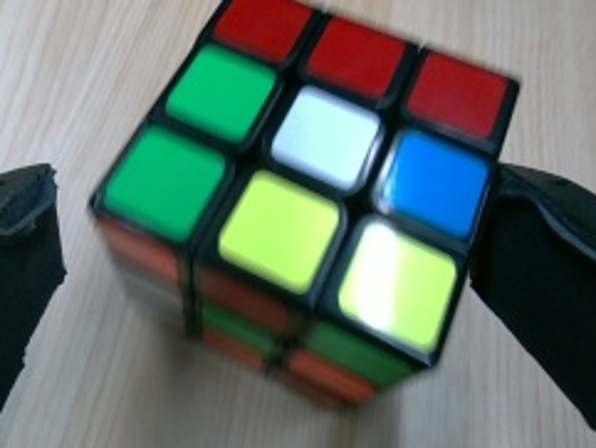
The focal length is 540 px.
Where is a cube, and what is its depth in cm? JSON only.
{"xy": [325, 144], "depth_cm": 8.2}
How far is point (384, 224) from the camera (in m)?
0.08
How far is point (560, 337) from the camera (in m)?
0.07
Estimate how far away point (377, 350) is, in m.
0.08
